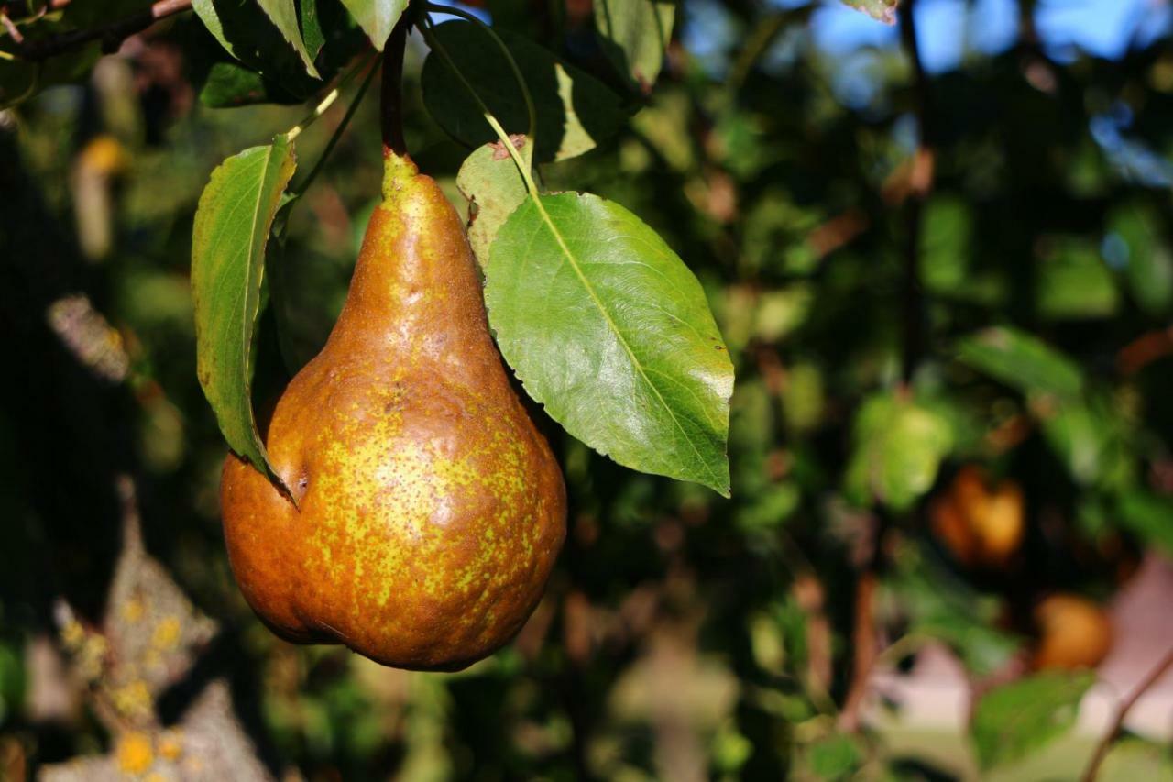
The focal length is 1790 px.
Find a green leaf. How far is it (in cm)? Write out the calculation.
Position in the image: (235, 283)
Edges: (229, 446), (246, 149)
Span in pixels = √((246 - 229)² + (446 - 149)²) = 297 px
True span ≈ 6.5 cm
Depth = focal length × true span / span in pixels = 1790 × 6.5 / 297 = 39.2 cm
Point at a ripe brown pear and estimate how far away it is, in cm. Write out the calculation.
Position in the image: (400, 464)
Edges: (386, 661), (407, 158)
Span in pixels = √((407 - 386)² + (661 - 158)²) = 503 px
True span ≈ 11.2 cm
Depth = focal length × true span / span in pixels = 1790 × 11.2 / 503 = 39.9 cm
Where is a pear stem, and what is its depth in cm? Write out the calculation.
Position in the image: (394, 89)
Edges: (390, 155), (405, 12)
Span in pixels = √((405 - 390)² + (155 - 12)²) = 144 px
True span ≈ 3.3 cm
Depth = focal length × true span / span in pixels = 1790 × 3.3 / 144 = 41.0 cm
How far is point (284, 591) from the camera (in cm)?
39.8
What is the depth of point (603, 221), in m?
0.40
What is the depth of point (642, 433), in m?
0.39
